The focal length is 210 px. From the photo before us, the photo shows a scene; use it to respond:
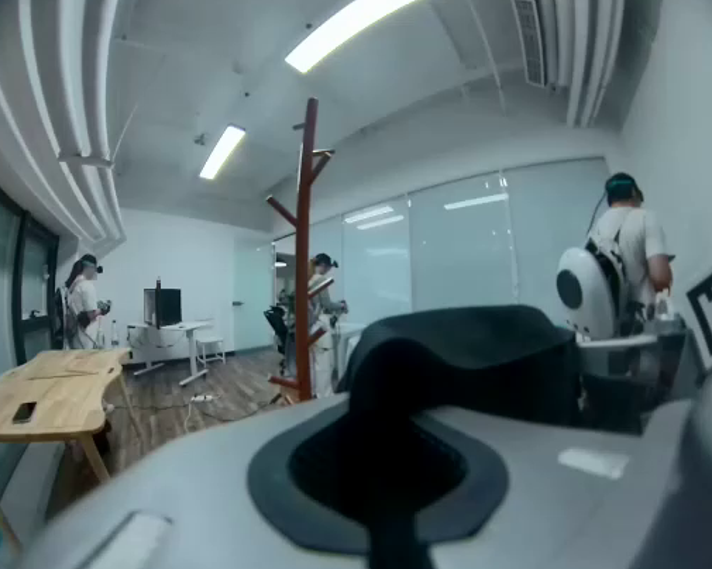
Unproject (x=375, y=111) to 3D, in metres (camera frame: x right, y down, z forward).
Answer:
(0.238, -2.279, 2.360)

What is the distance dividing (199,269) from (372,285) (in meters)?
3.179

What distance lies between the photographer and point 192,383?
7.791 ft

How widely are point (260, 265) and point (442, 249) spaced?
12.106 feet

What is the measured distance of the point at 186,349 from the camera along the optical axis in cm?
317.4

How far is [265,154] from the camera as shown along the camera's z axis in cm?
313.6

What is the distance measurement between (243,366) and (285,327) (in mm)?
1207

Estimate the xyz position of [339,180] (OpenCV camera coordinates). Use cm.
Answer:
(-29.0, -173.1, 335.7)

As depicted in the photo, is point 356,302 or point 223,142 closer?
point 223,142

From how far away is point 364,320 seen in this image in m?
2.897

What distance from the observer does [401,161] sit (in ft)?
8.767

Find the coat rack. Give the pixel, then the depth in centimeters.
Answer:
[303, 247], 50.9 centimeters

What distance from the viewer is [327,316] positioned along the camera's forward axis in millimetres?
2231

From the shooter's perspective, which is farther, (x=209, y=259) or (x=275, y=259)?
(x=275, y=259)

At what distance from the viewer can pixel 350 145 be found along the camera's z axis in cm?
324.0

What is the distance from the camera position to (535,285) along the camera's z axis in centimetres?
169.7

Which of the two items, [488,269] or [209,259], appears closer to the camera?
[488,269]

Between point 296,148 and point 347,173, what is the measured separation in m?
0.930
